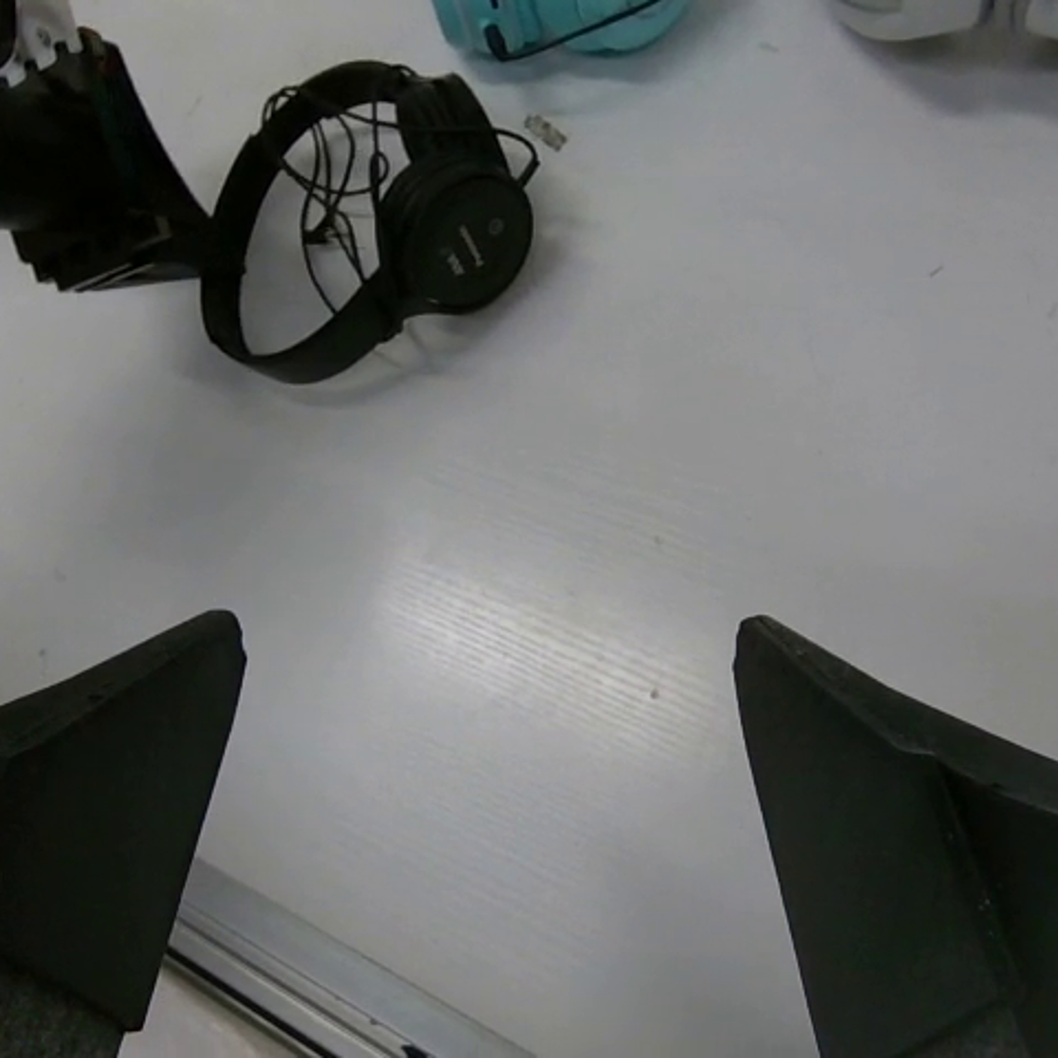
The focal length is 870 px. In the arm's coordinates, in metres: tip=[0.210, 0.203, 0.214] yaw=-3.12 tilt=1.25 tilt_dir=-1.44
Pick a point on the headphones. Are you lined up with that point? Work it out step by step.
Headphones: at (455, 221)
Where the gripper would land, going straight down: (676, 753)
Gap right in the image ≈ -0.069 m
Gap up in the image ≈ 0.215 m
Image right, in the arm's axes = (cos(yaw), sin(yaw)) = (cos(-3.12), sin(-3.12)) = (-1.000, -0.022)
Image up, in the arm's axes = (-sin(yaw), cos(yaw)) = (0.022, -1.000)
Move = gap right × image right + gap up × image up = -0.069 × (-1.000, -0.022) + 0.215 × (0.022, -1.000) = (0.074, -0.213) m
Goal = tip + move = (0.210, 0.203) + (0.074, -0.213) = (0.284, -0.010) m
Distance to move = √(0.074² + (-0.213)²) = 0.225 m
Lined up (within 0.02 m)? 0.225 ≥ 0.02, so no
